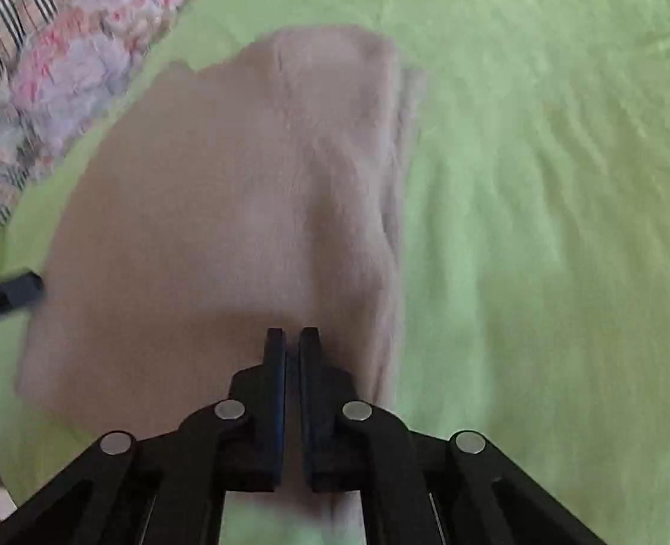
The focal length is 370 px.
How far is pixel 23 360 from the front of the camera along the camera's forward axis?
155mm

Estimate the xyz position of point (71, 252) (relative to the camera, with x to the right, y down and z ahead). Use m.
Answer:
(-0.146, -0.009, 0.166)

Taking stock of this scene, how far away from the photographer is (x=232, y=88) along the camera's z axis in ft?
0.593

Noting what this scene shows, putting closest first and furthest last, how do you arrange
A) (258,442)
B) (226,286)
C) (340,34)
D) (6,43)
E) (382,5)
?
(258,442)
(226,286)
(340,34)
(382,5)
(6,43)

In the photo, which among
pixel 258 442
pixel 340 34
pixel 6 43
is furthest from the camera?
pixel 6 43

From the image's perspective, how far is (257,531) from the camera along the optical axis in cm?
12.1

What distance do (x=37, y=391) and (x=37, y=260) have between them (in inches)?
8.89

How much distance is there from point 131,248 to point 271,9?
0.335m

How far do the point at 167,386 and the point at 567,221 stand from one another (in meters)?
0.186

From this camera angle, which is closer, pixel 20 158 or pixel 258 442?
pixel 258 442

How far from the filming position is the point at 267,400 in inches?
3.26

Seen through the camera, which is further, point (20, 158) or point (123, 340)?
point (20, 158)

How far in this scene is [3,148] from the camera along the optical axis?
0.404 meters

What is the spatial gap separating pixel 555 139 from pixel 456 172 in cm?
6.6

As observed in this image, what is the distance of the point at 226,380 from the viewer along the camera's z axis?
12.1 cm

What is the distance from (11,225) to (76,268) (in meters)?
0.402

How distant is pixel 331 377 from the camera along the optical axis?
3.63 inches

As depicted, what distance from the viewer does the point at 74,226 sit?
6.82 inches

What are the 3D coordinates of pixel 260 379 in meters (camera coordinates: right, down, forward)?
(-0.019, 0.028, 0.091)

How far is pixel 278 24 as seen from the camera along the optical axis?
312 mm

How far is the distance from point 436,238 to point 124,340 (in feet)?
0.479

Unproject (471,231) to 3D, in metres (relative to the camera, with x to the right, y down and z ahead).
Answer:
(0.063, -0.018, 0.160)

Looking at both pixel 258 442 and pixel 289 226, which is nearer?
pixel 258 442
